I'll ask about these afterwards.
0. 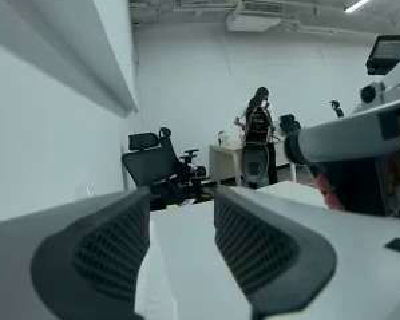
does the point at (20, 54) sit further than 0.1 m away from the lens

Yes.

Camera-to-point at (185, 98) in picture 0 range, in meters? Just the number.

3.340

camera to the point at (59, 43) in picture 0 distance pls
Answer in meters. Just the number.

0.478

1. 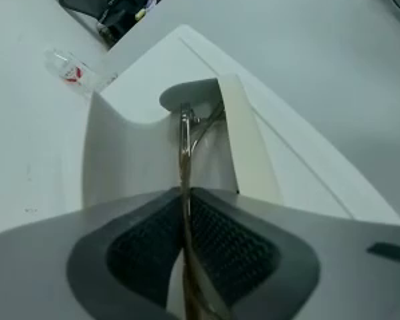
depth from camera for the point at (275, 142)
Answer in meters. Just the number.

0.126

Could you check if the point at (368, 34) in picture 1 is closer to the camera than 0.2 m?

No.

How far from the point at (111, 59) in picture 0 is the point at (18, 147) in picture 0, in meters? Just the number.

0.604

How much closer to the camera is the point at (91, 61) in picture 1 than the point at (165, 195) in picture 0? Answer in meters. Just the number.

1.114

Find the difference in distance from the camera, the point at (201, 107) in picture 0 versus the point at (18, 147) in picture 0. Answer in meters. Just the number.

3.052

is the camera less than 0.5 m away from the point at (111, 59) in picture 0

No.

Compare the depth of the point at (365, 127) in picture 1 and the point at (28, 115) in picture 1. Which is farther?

point at (28, 115) in picture 1

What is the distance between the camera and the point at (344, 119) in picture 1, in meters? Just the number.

0.251

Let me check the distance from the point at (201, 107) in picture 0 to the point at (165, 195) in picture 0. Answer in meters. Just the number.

1.917

